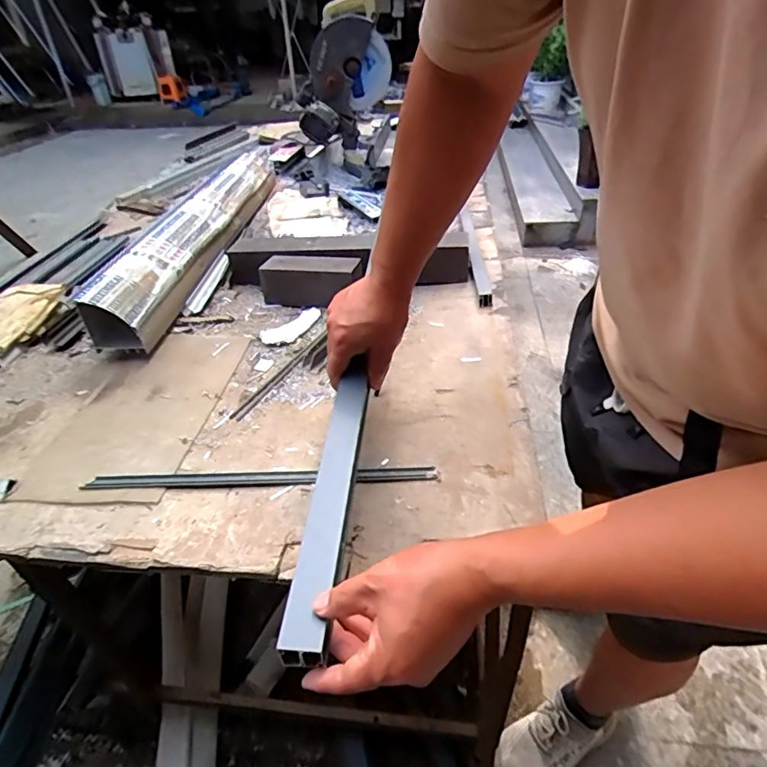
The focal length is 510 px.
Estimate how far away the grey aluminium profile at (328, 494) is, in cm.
52.3
